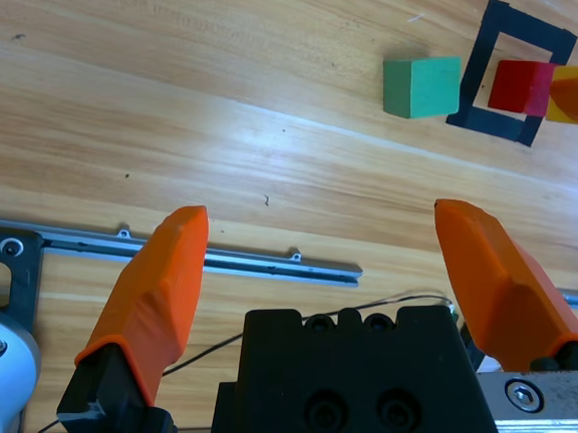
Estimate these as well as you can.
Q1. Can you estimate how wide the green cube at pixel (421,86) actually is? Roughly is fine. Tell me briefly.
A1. I'd estimate 0.05 m.

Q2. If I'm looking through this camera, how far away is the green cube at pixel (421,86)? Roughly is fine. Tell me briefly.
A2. Estimated at 0.28 m.

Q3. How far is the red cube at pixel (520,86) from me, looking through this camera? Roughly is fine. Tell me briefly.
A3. I'd say 0.31 m.

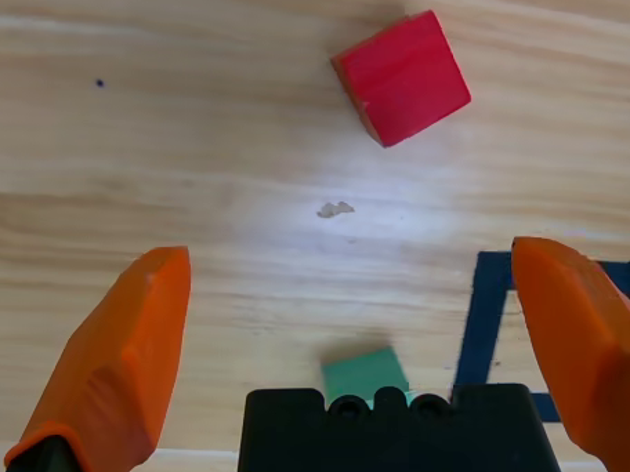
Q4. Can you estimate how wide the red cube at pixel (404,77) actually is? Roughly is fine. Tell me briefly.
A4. I'd estimate 0.04 m.

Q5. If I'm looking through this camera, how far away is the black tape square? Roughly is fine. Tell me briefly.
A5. Estimated at 0.29 m.

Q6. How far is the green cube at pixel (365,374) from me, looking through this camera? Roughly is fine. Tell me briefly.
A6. I'd say 0.28 m.

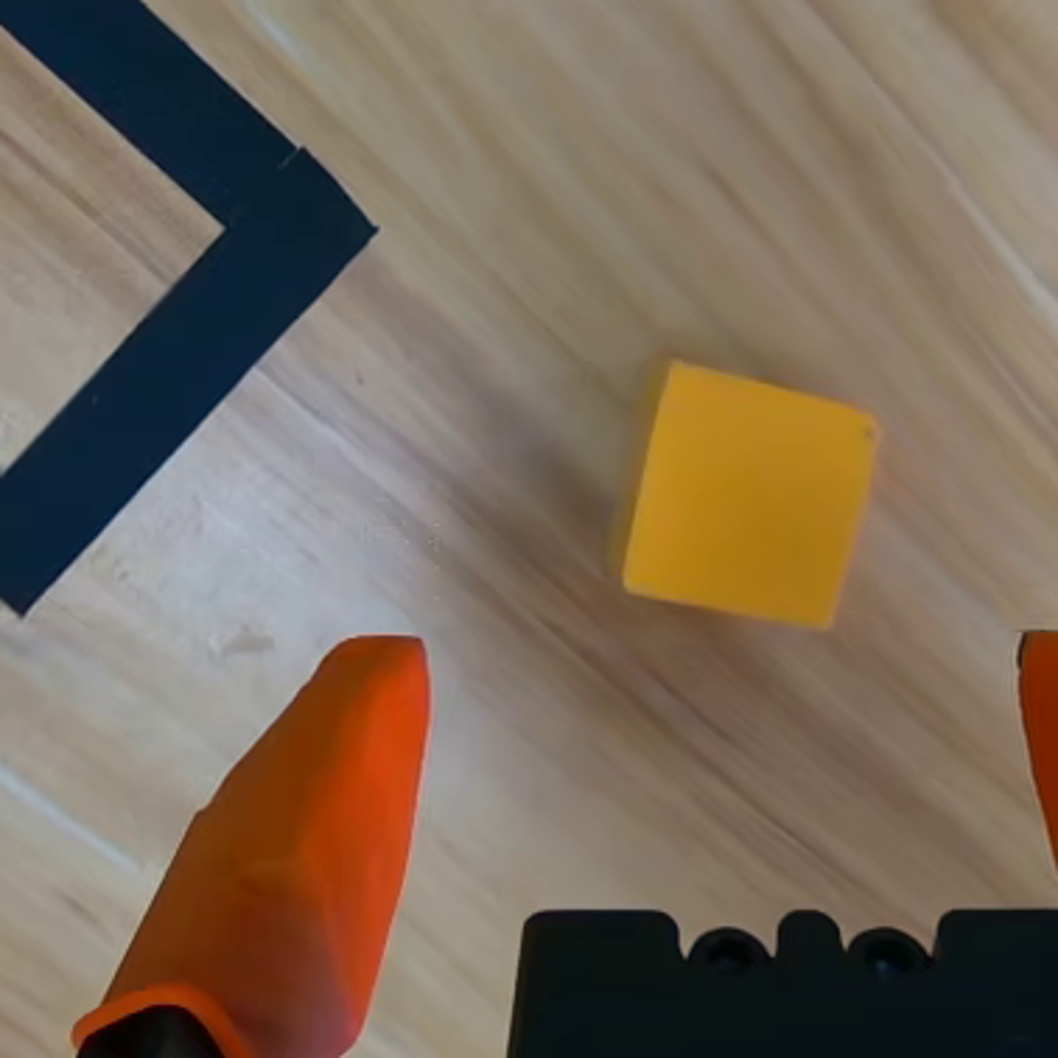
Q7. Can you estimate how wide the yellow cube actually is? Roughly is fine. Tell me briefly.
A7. I'd estimate 0.04 m.

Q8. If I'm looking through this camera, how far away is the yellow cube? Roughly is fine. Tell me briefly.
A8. Estimated at 0.19 m.

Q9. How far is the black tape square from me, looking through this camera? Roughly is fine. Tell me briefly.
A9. I'd say 0.21 m.

